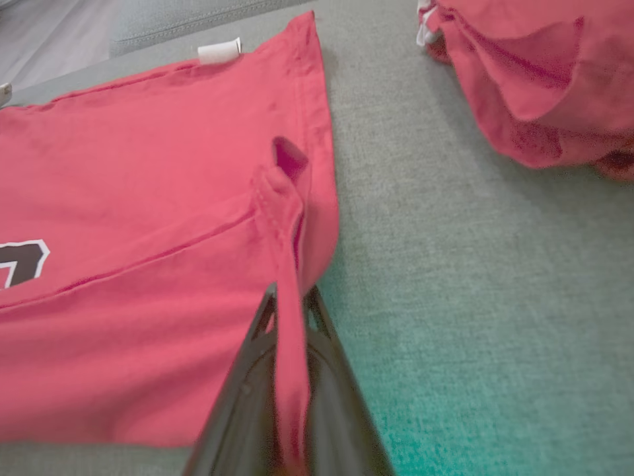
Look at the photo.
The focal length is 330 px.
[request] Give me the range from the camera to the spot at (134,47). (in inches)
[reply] roughly 17.6in
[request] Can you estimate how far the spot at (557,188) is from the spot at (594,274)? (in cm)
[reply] roughly 3.8cm
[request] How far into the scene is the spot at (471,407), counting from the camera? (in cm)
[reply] roughly 10.0cm
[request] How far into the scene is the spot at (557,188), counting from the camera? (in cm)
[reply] roughly 13.9cm
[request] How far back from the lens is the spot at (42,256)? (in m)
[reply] roughly 0.139m
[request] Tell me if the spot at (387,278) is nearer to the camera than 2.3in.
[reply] nope
